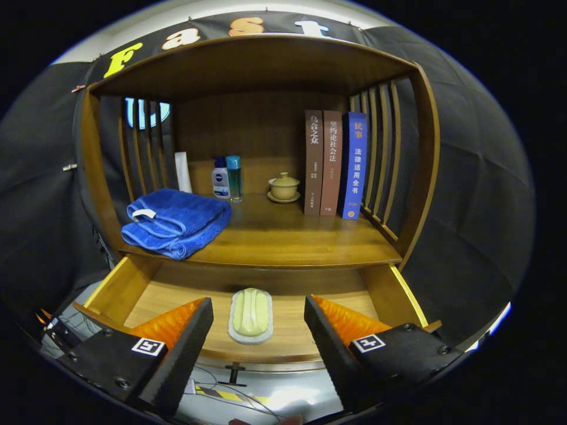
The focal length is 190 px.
In camera coordinates, the point at x=115, y=115 has a depth of 62.4 cm.
Between the point at x=264, y=282 and the point at x=230, y=173, the distance is 32.1 cm.
The Euclidean distance from the point at x=292, y=192 to the point at x=289, y=342 measures 39.3 cm.
